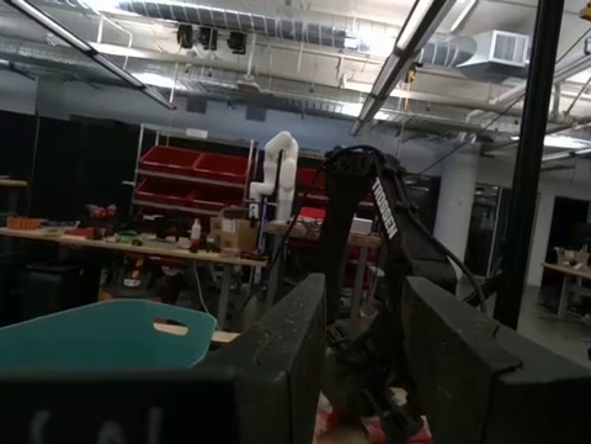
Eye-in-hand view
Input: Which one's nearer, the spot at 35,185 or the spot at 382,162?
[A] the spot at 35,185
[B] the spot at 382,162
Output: [B]
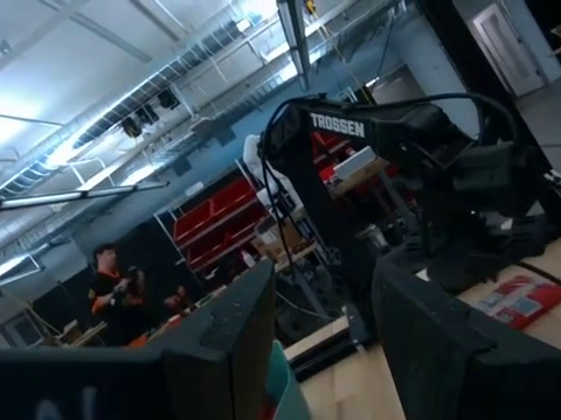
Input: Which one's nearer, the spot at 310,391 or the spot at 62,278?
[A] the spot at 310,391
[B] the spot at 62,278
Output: [A]
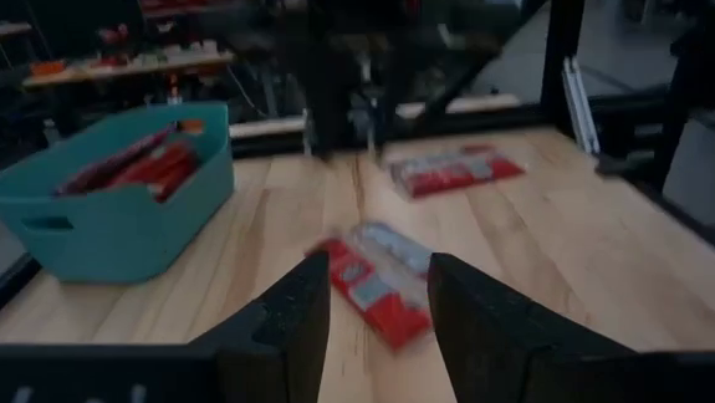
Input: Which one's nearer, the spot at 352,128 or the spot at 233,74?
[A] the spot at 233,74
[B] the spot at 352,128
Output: [B]
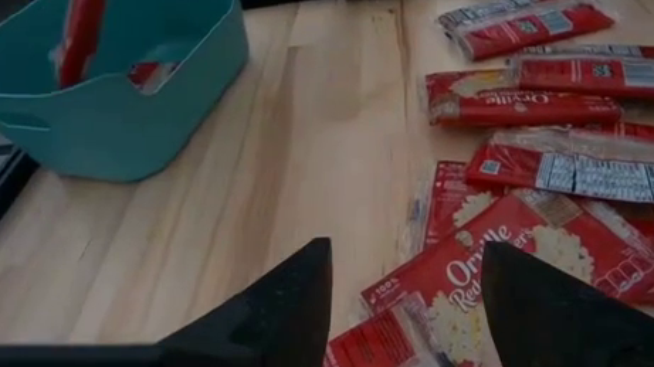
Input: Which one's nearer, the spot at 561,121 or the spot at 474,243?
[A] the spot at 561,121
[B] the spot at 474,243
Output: [B]
